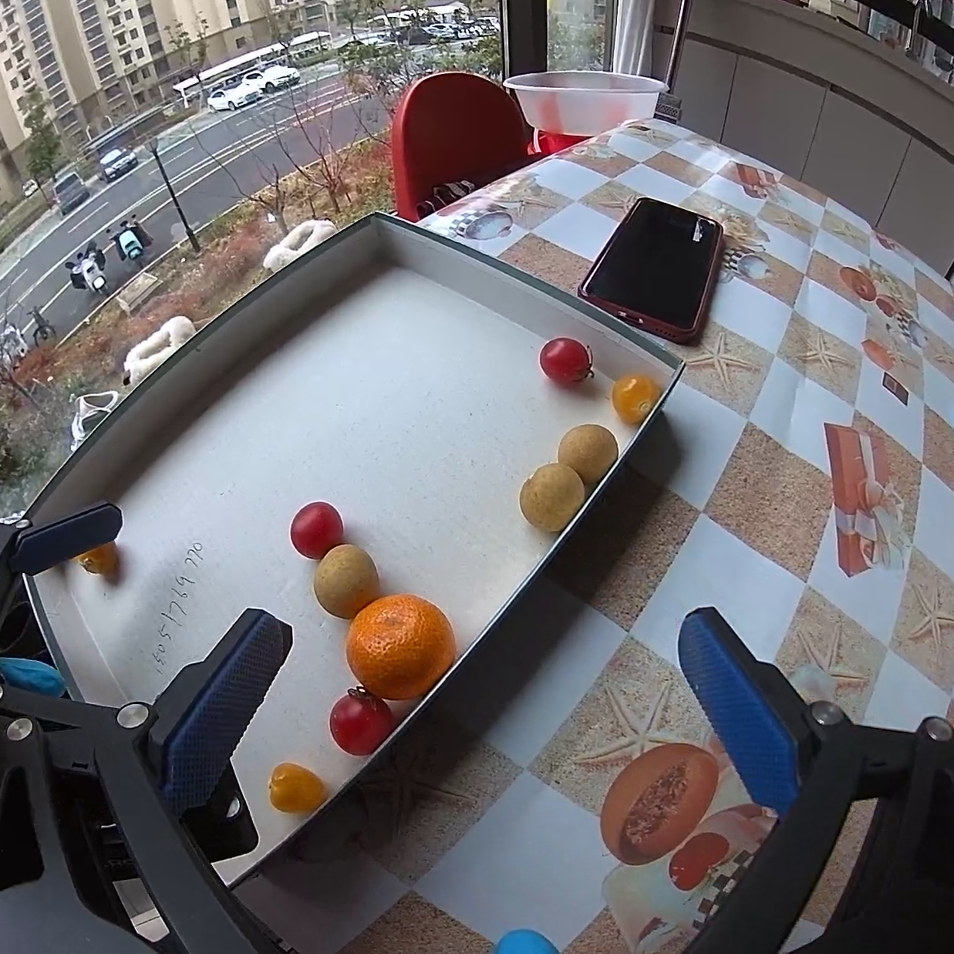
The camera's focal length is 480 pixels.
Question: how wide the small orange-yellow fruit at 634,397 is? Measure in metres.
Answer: 0.022

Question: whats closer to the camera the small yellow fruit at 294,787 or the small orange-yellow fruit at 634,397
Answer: small yellow fruit

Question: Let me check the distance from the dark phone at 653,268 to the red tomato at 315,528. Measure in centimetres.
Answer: 25.7

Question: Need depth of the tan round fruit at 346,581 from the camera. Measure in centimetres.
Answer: 16.2

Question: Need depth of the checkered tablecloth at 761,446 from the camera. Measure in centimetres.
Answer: 21.4

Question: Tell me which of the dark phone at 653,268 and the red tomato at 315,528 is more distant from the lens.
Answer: dark phone

